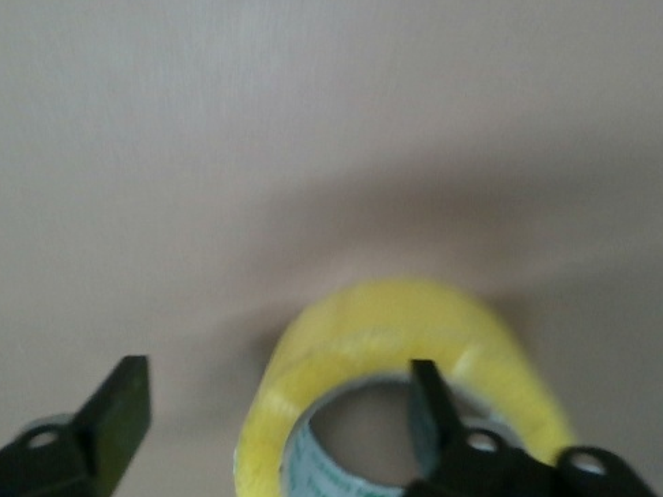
[request] Identify whether the tape at pixel column 356, row 337 is left or right of the gripper in the image.
[reply] right
[request] Report the tape at pixel column 356, row 337's offset above or below the gripper's aim line in the end effector's frame. (Unit: centimeters) Digits only. Use signs: + is down.
[reply] -1.1
